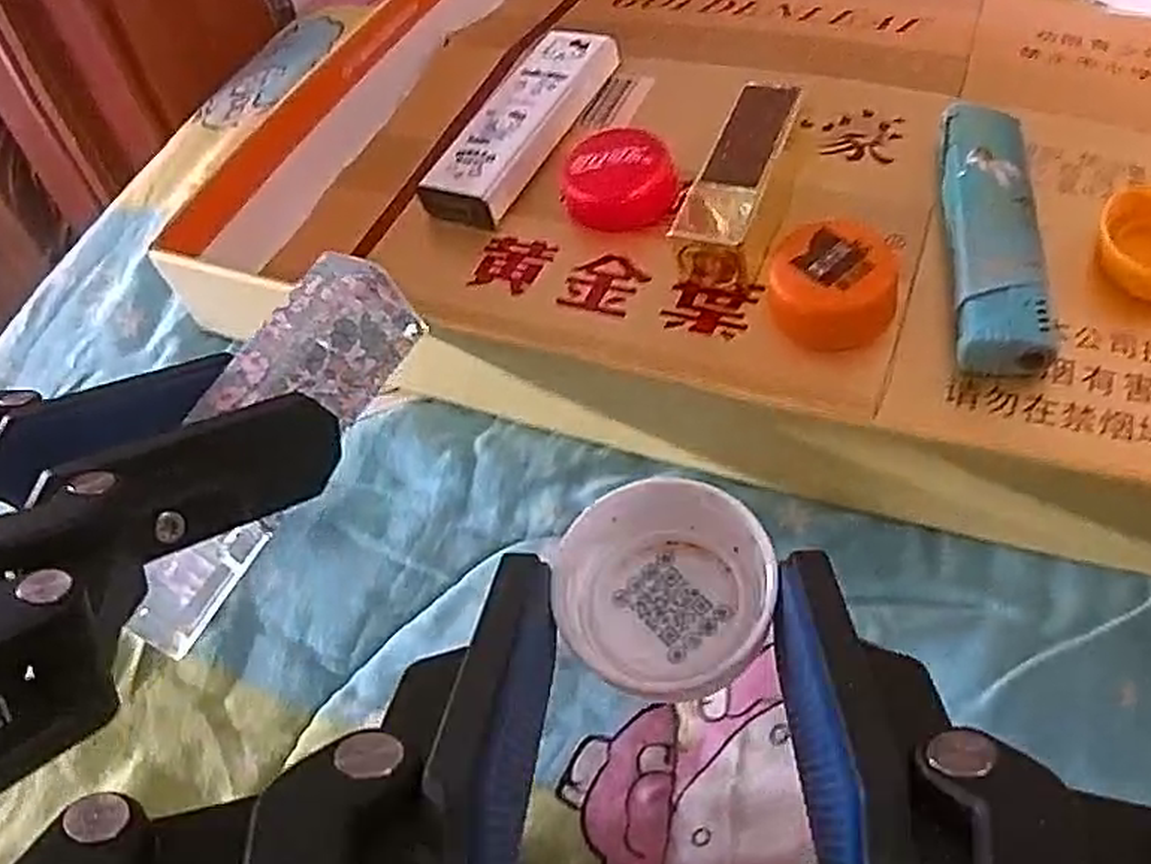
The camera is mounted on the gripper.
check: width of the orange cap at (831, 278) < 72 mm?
yes
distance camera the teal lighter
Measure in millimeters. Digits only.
209
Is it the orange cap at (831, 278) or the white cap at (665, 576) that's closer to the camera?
white cap
